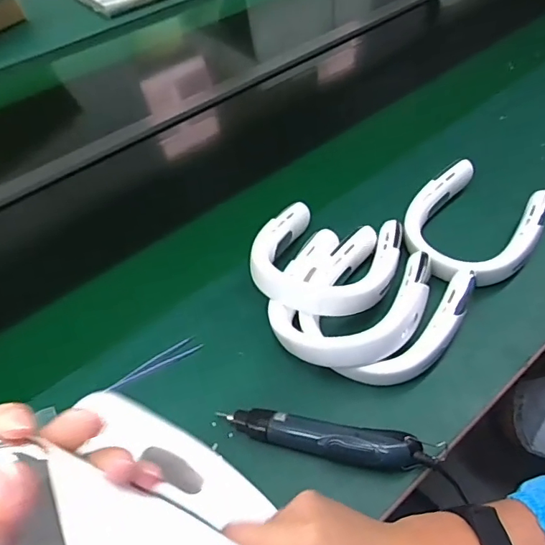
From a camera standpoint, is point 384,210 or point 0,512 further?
point 384,210

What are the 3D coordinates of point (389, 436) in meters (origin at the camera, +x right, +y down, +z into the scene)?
(0.127, 0.177, 0.515)

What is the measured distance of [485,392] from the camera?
0.568 metres

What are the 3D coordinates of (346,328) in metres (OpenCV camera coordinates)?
(0.098, 0.073, 0.634)

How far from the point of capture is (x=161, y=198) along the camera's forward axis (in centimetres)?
144.5

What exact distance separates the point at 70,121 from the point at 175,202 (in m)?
0.532

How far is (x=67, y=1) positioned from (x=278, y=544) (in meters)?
1.615

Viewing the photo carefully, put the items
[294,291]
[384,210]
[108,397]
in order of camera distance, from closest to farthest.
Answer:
[108,397]
[294,291]
[384,210]

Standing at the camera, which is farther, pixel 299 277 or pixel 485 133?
pixel 485 133

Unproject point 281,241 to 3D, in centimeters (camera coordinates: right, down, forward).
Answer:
(1.6, -4.3, 70.5)

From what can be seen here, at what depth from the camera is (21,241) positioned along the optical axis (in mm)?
1345

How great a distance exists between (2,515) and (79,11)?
5.094 ft

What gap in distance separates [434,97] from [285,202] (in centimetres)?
54.2

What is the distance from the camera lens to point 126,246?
1.452 metres

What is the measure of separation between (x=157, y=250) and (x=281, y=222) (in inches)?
7.41

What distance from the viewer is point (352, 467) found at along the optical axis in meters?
0.525

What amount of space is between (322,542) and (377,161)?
27.03 inches

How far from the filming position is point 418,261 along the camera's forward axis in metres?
0.625

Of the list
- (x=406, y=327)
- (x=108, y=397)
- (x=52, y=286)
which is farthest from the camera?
(x=52, y=286)

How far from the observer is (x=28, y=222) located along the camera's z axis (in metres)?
1.339

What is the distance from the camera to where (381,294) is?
61.4 centimetres

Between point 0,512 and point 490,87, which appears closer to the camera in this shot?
point 0,512

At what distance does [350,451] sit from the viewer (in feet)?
1.676
